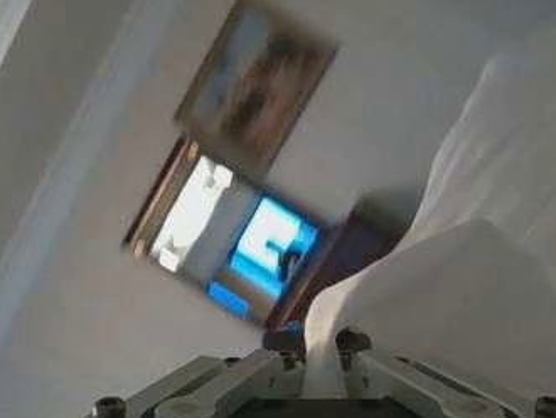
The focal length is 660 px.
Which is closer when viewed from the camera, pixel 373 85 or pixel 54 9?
pixel 54 9

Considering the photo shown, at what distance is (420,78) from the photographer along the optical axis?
133.48 inches

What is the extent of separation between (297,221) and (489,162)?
266.8cm

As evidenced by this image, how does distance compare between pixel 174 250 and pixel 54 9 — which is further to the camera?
pixel 174 250

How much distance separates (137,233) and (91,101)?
779 mm

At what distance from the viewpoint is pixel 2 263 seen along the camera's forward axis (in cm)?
384.3

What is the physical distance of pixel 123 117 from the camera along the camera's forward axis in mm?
3698

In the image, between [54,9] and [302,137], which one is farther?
[302,137]

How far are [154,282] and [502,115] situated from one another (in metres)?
3.016

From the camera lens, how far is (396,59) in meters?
3.400

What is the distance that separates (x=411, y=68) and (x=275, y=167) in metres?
0.888

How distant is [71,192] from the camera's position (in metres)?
3.816

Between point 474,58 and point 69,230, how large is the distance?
96.02 inches

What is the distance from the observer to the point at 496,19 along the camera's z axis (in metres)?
3.284

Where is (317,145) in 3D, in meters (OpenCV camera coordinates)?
(0.211, -0.340, 3.532)

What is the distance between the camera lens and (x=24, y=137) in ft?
10.851

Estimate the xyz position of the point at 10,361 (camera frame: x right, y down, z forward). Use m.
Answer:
(-1.633, 0.931, 4.029)

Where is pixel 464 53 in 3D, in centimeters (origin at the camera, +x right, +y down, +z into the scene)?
(94.6, -79.5, 333.5)

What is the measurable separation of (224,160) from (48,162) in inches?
39.65

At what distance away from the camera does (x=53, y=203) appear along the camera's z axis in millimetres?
3818

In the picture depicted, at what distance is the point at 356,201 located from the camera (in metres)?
3.532
